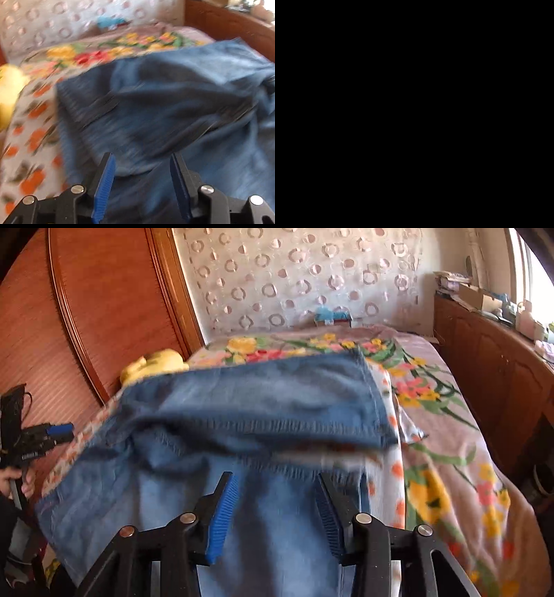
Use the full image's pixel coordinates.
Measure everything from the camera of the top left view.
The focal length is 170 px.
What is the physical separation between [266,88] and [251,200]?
0.26 m

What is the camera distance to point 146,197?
0.15 m

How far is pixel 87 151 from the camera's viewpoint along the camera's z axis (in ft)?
0.68

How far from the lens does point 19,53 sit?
1.62 m

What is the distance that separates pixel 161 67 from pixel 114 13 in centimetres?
186.7

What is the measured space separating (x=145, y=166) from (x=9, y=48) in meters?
2.22

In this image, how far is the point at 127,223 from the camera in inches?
5.37

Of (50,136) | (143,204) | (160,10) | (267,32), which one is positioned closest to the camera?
(143,204)

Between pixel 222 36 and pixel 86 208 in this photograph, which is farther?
pixel 222 36

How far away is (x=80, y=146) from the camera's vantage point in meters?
0.21

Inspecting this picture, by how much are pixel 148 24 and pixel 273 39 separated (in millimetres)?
1489

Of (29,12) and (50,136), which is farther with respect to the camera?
(29,12)

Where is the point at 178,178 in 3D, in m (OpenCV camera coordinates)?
(0.022, 0.036, 0.085)

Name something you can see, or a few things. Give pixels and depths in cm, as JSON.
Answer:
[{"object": "floral cover", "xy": [37, 130], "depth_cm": 24.1}]

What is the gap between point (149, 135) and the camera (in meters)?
0.20

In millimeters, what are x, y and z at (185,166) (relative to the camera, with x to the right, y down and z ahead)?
(27, 31, 90)

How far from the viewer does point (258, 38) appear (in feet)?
3.76

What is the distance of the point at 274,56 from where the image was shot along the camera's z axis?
103.9 cm
